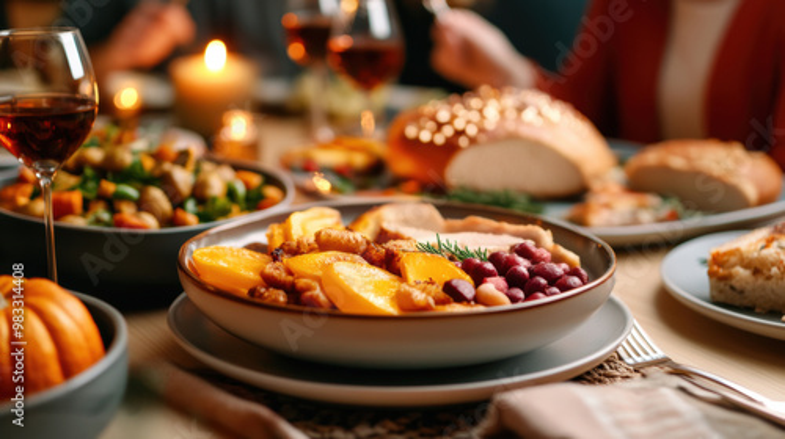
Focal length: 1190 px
[request] Find the distance between the rosemary sprig at <452, 250> and the camera. [centimetres]
[reply] 69.4 cm
[request] Please tell me the depth of the bowl of food at <397, 281> as seen from the camera. [centimetres]
[reply] 63.4 cm
[request] Sanity check: how long is the white plate at <397, 380> really? [centimetres]
[reply] 22.2 cm
[request] Need the bowl of food at <397, 281>'s length. [centimetres]
[reply] 22.9 cm
[request] How far does the camera sit from the crusty bread roll at <500, 145>? [centimetres]
[reply] 114.2 cm
[request] What's the overall length of the crusty bread roll at <500, 145>? [centimetres]
[reply] 22.0 cm
